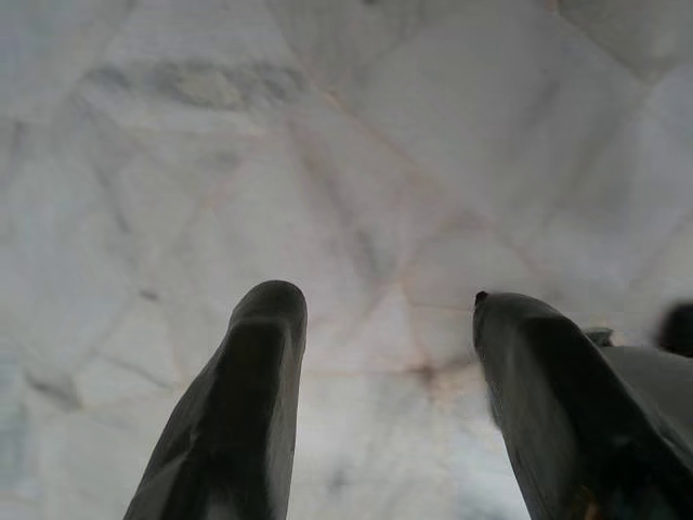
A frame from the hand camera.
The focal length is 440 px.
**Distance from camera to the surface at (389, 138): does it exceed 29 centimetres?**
yes

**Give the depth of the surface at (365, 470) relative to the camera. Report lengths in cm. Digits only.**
66.6

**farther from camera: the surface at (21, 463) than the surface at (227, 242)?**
yes

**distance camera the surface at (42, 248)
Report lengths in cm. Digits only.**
83.2

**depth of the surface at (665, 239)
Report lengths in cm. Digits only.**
60.9

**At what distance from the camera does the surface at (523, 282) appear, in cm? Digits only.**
63.3

